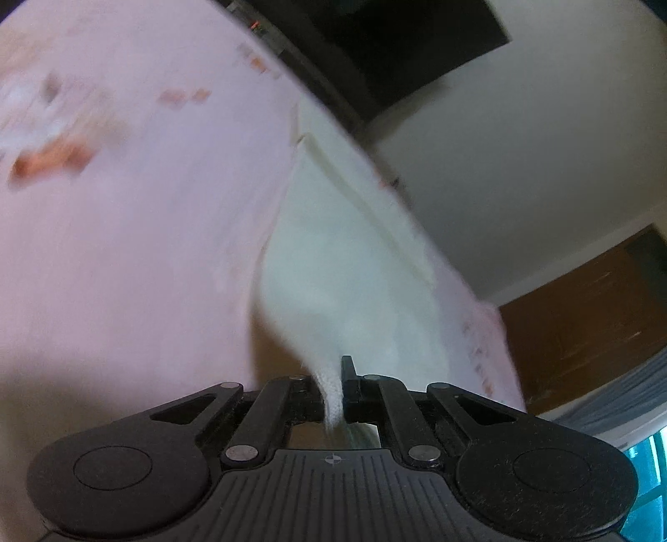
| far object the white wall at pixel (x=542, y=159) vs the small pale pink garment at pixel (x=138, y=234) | the white wall |
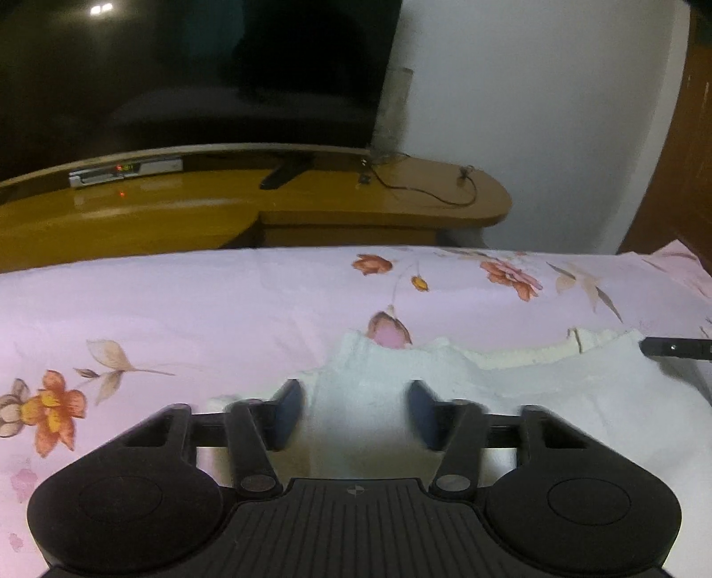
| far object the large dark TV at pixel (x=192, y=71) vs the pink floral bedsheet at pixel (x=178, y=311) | the large dark TV |
